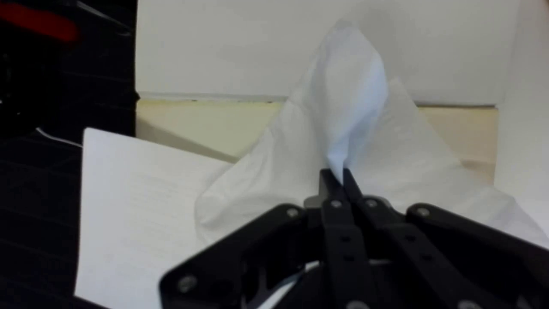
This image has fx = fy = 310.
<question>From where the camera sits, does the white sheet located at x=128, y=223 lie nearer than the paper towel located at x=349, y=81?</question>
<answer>No.</answer>
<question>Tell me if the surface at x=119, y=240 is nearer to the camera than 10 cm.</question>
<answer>No.</answer>
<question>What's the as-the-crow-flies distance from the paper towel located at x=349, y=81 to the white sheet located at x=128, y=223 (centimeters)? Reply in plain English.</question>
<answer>The real-world distance between the paper towel located at x=349, y=81 and the white sheet located at x=128, y=223 is approximately 19.4 cm.</answer>
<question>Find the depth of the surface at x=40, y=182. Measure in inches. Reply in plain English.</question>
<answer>The surface at x=40, y=182 lies at roughly 50.3 in from the camera.</answer>
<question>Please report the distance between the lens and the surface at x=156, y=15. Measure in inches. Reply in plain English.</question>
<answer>The estimated depth of the surface at x=156, y=15 from the camera is 8.9 in.</answer>
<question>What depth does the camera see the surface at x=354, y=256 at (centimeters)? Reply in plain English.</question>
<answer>The range from the camera to the surface at x=354, y=256 is 9.0 cm.</answer>
